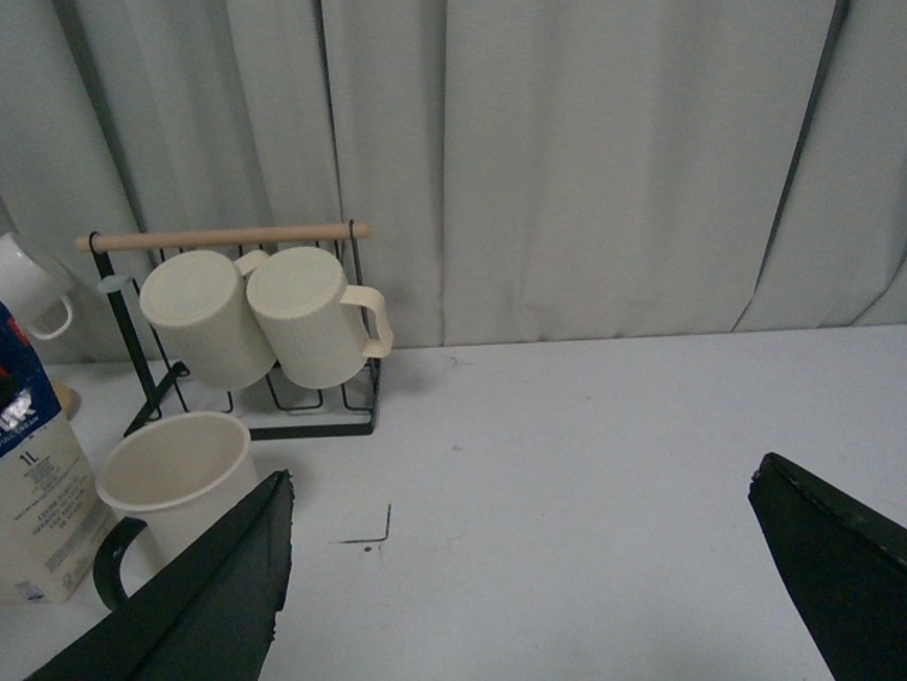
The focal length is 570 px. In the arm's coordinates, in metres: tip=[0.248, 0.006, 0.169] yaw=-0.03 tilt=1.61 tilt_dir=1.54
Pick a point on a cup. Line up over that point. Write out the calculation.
Cup: pixel (172, 477)
Where the gripper would land: below the picture
Error right in the picture ≈ -0.221 m
Error up in the picture ≈ 0.236 m
Picture right, in the arm's axes = (cos(yaw), sin(yaw)) = (cos(-0.03), sin(-0.03)) = (1.000, -0.030)
Picture up, in the arm's axes = (-sin(yaw), cos(yaw)) = (0.030, 1.000)
Move = error right × picture right + error up × picture up = -0.221 × (1.000, -0.030) + 0.236 × (0.030, 1.000) = (-0.214, 0.243) m
Goal = tip + move = (0.248, 0.006) + (-0.214, 0.243) = (0.034, 0.249) m
Distance to move = √((-0.214)² + 0.243²) = 0.324 m
Already lined up (within 0.02 m)? 0.324 ≥ 0.02, so no
